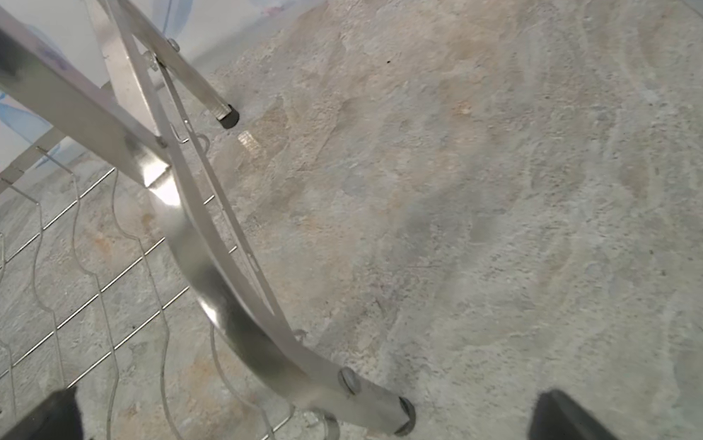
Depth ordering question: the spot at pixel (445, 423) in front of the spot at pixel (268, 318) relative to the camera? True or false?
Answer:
False.
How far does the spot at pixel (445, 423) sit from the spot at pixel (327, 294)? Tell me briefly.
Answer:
Close to 8.6 cm.
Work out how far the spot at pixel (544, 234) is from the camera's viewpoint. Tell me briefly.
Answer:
Approximately 25.7 cm.
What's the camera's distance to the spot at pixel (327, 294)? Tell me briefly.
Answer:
It's 28.5 cm away.
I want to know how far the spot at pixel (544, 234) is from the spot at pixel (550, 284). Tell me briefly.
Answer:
2.4 cm or so.
